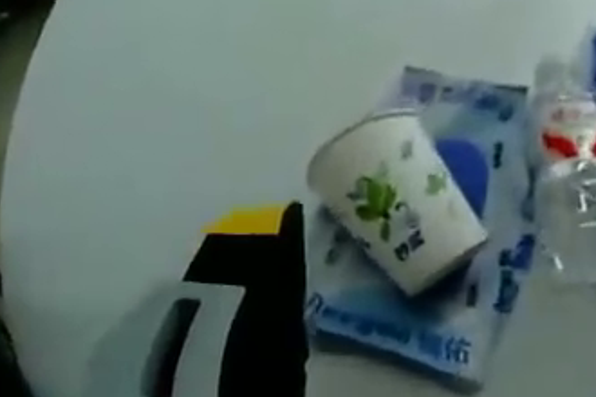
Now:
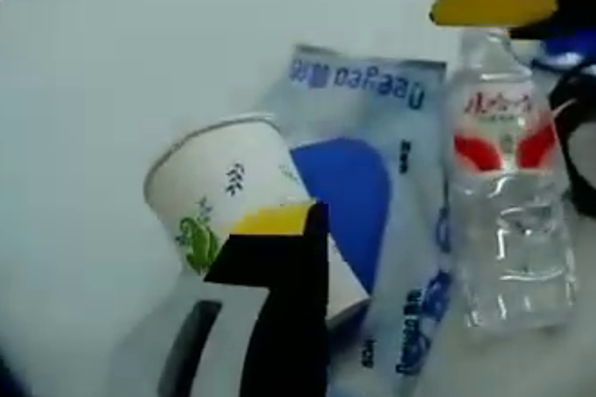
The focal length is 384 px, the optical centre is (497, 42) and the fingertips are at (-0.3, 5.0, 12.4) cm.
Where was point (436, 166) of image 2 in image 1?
[522, 162]
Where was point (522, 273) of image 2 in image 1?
[590, 239]
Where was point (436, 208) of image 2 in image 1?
[522, 191]
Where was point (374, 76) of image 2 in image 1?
[473, 94]
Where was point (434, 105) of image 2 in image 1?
[519, 118]
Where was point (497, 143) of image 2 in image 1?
[575, 143]
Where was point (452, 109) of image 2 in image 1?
[538, 119]
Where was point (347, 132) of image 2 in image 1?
[453, 135]
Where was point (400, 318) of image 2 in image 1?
[496, 269]
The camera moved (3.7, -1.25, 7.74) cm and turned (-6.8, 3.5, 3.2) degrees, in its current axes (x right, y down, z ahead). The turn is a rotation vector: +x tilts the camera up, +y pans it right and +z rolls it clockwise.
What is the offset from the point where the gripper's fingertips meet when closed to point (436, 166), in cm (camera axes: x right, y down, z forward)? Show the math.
Match in image 1: (522, 162)
Lens distortion: too large to triangulate
Estimated depth ≈ 19.2 cm
Right of the camera ≈ -3.2 cm
Down from the camera ≈ 6.5 cm
From the fingertips = (right, down, depth) - fingertips = (-3.2, 6.5, 19.2) - (-0.3, 5.0, 12.4) = (-2.9, 1.5, 6.8) cm
Is that point where the fingertips would close? no
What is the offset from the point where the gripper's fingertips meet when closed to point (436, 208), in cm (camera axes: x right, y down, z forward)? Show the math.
Match in image 1: (522, 191)
Lens distortion: too large to triangulate
Estimated depth ≈ 17.7 cm
Right of the camera ≈ -3.1 cm
Down from the camera ≈ 8.3 cm
From the fingertips = (right, down, depth) - fingertips = (-3.1, 8.3, 17.7) - (-0.3, 5.0, 12.4) = (-2.8, 3.3, 5.3) cm
Is that point where the fingertips would close? no
